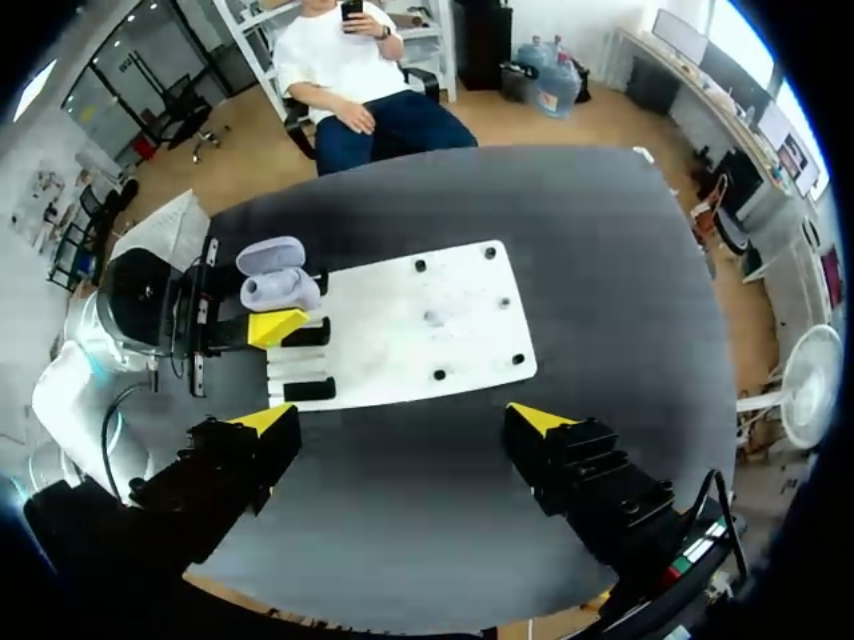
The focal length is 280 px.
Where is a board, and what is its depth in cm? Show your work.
Pixel: (427, 342)
Edge pixels: (325, 345), (521, 307)
Size in pixels = sqrt((521 - 325)^2 + (345 - 307)^2) = 200 px
True size: about 21.8 cm
Depth = focal length * true size / size in pixels = 280 * 21.8 / 200 = 30.5 cm
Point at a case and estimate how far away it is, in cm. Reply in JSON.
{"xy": [278, 278], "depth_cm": 16.0}
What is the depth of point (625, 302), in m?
0.28
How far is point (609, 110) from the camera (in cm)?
138.3
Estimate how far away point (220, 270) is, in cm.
18.7
